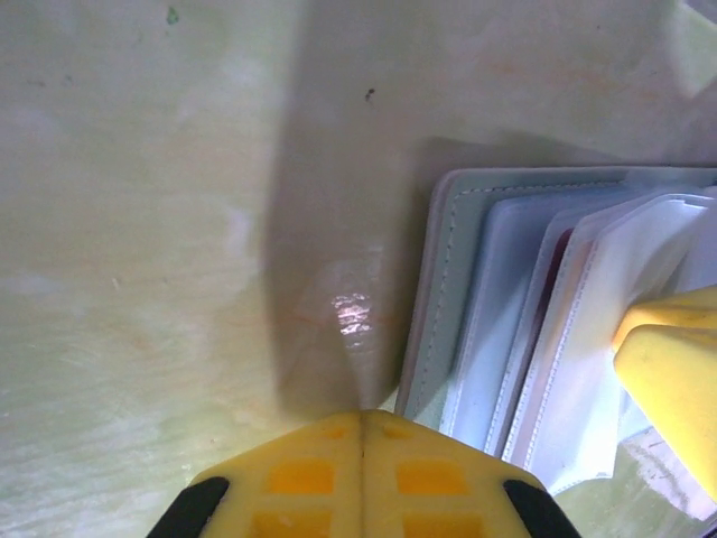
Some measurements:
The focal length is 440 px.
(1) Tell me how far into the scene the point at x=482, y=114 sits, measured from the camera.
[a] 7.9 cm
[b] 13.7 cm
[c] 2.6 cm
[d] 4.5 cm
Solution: a
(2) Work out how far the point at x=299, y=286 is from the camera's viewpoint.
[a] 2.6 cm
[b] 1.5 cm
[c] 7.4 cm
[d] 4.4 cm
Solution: c
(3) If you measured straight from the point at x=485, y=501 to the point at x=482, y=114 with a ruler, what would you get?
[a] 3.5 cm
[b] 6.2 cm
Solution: b
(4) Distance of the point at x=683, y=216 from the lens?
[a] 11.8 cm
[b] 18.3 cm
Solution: a
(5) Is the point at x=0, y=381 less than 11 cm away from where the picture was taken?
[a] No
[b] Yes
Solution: b
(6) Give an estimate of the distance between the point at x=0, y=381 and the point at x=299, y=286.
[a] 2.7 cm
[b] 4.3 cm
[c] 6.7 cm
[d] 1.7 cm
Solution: b
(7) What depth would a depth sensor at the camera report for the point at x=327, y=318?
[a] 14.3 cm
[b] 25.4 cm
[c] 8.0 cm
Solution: c
